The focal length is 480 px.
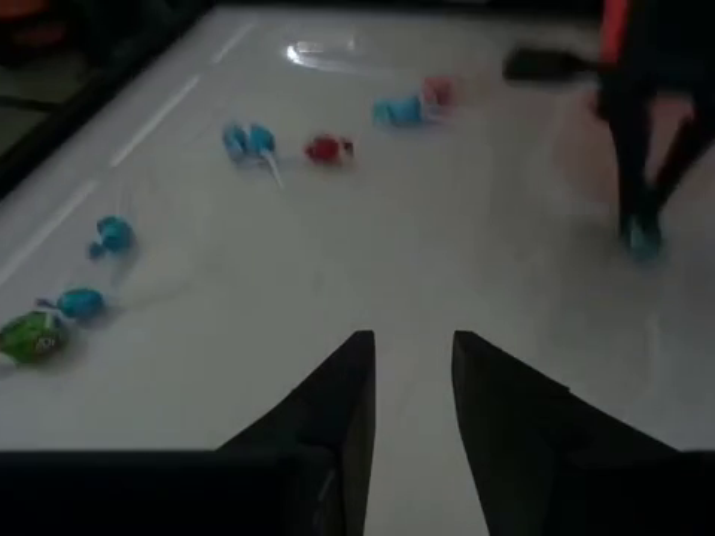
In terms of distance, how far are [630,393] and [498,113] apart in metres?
0.25

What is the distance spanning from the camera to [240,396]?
266 millimetres

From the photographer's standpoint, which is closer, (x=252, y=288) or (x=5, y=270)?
(x=252, y=288)

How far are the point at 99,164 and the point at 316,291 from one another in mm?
250

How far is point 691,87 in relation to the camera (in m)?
0.23

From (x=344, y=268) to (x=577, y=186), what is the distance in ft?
0.56

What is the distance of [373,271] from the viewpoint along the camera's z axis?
1.008 ft

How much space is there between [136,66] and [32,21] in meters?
2.41

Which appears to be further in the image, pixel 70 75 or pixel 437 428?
pixel 70 75

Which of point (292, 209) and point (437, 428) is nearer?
point (437, 428)

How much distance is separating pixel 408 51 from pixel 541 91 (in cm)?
13.9

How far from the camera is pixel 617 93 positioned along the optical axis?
0.25m

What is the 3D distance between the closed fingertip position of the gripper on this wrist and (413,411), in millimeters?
149

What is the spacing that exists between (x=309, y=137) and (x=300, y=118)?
3.1 centimetres

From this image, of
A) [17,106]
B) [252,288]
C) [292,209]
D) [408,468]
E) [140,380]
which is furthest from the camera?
[17,106]

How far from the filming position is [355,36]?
0.50 meters

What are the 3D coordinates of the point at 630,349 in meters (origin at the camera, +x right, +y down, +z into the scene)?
(0.146, 0.043, 0.250)

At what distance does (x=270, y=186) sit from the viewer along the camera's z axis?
1.219 ft

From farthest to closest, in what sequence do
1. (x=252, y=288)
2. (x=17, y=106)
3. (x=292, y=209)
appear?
(x=17, y=106) → (x=292, y=209) → (x=252, y=288)

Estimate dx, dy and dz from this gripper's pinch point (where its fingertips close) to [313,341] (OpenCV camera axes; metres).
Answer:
(-0.039, 0.023, 0.173)

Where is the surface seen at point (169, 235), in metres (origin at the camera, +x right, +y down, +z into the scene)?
(-0.136, -0.023, 0.353)

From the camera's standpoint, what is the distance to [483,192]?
33.7 centimetres

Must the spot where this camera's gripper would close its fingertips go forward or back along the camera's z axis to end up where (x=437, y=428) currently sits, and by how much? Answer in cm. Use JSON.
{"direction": "forward", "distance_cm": 13.1}

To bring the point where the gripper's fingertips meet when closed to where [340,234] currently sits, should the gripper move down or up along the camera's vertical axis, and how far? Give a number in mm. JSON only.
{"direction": "up", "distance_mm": 43}

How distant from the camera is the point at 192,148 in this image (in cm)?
41.6

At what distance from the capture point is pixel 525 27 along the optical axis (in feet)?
1.54

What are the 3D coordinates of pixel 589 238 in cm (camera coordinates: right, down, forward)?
(14.6, -1.8, 29.9)
